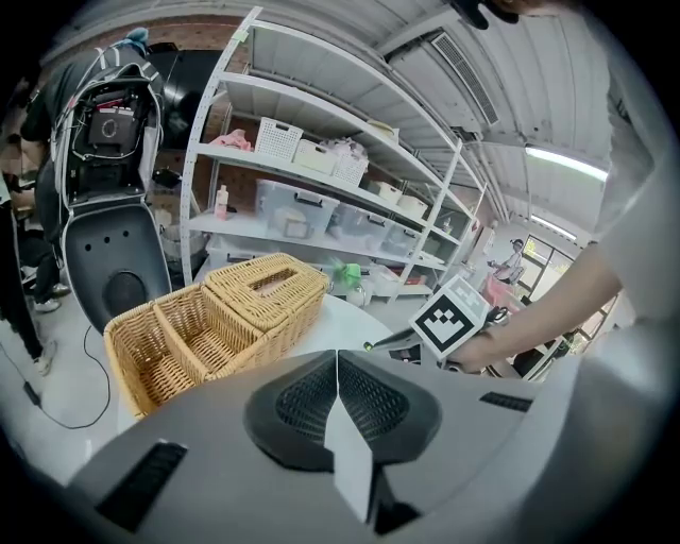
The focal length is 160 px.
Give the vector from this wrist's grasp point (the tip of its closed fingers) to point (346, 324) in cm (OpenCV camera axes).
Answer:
(1.0, 5.6, 24.2)

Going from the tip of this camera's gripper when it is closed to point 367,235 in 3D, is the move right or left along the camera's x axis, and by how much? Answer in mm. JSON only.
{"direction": "right", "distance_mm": 217}

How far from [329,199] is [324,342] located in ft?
2.68

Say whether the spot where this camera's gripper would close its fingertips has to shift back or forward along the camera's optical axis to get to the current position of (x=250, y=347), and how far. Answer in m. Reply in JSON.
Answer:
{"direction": "forward", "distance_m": 0.024}

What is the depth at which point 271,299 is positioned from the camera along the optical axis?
197 mm

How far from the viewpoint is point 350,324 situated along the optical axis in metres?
0.36

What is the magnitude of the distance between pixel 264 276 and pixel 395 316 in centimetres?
172.0

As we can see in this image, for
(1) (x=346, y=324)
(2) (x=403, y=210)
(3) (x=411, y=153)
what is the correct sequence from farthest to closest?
(3) (x=411, y=153)
(2) (x=403, y=210)
(1) (x=346, y=324)

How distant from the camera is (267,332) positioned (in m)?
0.16

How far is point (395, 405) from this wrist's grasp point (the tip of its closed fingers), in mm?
54

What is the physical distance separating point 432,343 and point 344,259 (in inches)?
49.64

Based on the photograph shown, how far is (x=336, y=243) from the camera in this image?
1196mm

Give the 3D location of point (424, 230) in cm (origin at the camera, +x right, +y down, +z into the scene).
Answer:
(86.7, -47.0, 148.0)

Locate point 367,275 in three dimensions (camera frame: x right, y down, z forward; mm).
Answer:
(246, -4, 1384)

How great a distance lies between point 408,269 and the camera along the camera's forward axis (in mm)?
1679

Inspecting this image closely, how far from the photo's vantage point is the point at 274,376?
0.07m

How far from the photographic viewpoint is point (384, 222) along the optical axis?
1.18m

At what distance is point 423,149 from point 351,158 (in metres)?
1.23

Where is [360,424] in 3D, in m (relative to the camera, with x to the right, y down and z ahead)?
(0.013, 0.092, 0.078)

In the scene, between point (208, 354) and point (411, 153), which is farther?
point (411, 153)

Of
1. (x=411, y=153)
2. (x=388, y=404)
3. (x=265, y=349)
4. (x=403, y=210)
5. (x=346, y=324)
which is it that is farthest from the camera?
(x=411, y=153)

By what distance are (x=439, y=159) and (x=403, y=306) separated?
6.209ft

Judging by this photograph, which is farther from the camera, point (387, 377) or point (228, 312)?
point (228, 312)

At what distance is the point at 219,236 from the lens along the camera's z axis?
959mm

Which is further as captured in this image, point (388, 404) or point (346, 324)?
point (346, 324)

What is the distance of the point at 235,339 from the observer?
17.3cm

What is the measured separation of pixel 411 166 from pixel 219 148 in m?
1.36
